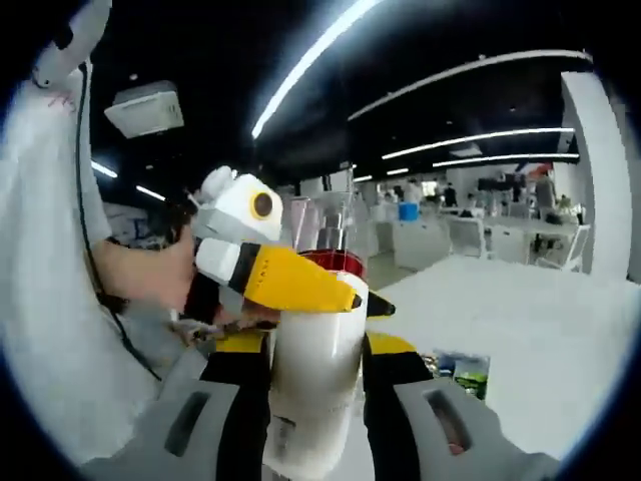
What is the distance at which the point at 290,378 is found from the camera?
0.082m

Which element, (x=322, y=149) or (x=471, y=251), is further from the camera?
(x=471, y=251)

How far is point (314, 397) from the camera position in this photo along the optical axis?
7.7 cm

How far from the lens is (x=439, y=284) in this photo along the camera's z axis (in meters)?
0.735

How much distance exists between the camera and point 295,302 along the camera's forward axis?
83 millimetres

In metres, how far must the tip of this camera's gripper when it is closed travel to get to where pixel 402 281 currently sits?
0.800

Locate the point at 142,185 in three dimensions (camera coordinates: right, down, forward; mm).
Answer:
(-4106, -1297, 3610)

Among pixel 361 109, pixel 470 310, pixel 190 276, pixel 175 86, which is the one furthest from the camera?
pixel 361 109

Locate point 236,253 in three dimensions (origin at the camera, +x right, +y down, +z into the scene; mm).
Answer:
(-44, 7, 110)

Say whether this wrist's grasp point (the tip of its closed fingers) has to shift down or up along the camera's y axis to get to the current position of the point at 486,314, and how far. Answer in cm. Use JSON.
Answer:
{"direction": "down", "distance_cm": 15.8}

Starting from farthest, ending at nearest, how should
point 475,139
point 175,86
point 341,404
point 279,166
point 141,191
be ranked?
1. point 141,191
2. point 475,139
3. point 175,86
4. point 279,166
5. point 341,404

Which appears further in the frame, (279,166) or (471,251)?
(471,251)

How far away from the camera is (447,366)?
0.317 meters

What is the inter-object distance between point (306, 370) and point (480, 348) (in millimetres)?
487

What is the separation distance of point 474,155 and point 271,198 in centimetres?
607.3

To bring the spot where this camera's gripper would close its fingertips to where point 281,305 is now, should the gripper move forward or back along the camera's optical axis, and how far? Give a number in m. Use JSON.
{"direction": "back", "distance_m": 0.043}

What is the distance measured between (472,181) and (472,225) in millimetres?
3671

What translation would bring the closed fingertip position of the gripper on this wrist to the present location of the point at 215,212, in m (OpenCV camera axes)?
(-0.093, -0.078, 0.029)

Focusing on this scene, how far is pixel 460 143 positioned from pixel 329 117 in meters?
5.049

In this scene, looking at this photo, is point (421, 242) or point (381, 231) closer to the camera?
point (421, 242)

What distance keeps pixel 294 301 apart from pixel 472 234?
2.086m

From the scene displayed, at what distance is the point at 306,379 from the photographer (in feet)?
0.264

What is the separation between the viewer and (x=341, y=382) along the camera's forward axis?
82 mm

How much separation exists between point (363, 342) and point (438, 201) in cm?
571.3

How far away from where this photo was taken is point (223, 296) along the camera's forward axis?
0.172 meters

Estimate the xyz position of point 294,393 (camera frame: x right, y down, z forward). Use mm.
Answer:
(-10, 70, 79)

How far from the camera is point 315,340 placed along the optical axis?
0.283ft
